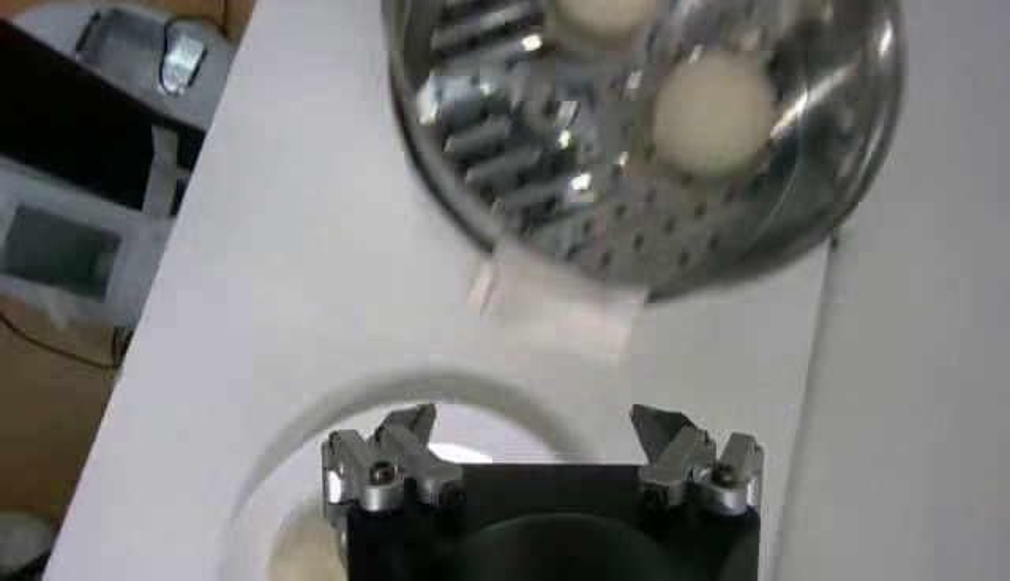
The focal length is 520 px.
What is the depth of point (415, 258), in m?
0.456
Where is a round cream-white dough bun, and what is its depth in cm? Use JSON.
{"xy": [714, 123], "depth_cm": 30.9}
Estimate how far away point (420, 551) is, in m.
0.127
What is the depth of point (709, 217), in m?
0.348
